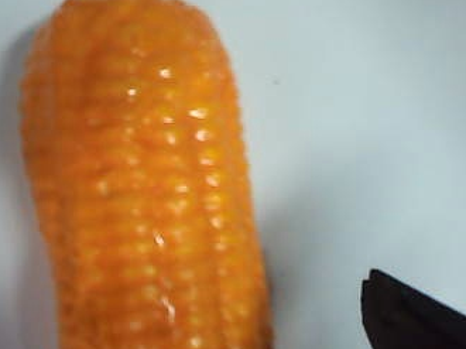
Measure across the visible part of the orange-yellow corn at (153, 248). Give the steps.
Real size ≈ 4.4 cm
Edges: (53, 264), (256, 233)
Size in pixels = √((256 - 53)² + (264 - 233)²) = 205 px
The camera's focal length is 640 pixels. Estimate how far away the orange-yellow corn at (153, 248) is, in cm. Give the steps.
Depth = focal length · real size / size in pixels = 640 · 4.4 / 205 = 13.7 cm
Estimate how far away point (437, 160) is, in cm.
18.8
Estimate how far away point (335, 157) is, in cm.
18.4
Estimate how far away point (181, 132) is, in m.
0.131
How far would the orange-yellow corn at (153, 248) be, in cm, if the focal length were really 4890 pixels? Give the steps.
Depth = focal length · real size / size in pixels = 4890 · 4.4 / 205 = 105.0 cm
